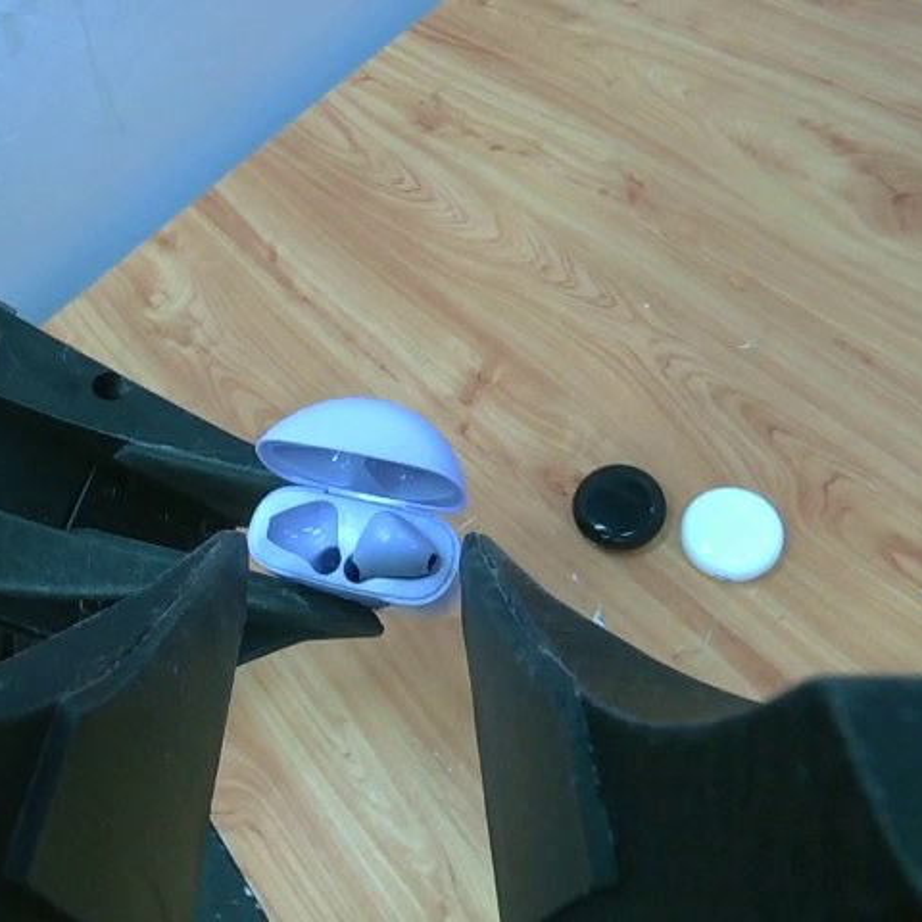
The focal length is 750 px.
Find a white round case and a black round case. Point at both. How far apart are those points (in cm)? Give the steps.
White round case: at (730, 531), depth ≈ 37.9 cm
Black round case: at (619, 508), depth ≈ 40.0 cm
Gap in the image plane ≈ 5.1 cm
Depth gap = 40.0 − 37.9 = 2.1 cm
Total distance = √(gap in the image plane² + depth gap²) = √(5.1² + 2.1²) = 5.5 cm
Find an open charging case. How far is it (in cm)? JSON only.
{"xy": [352, 523], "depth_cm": 15.9}
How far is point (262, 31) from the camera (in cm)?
61.9
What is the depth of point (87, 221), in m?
0.63
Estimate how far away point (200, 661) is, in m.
0.11
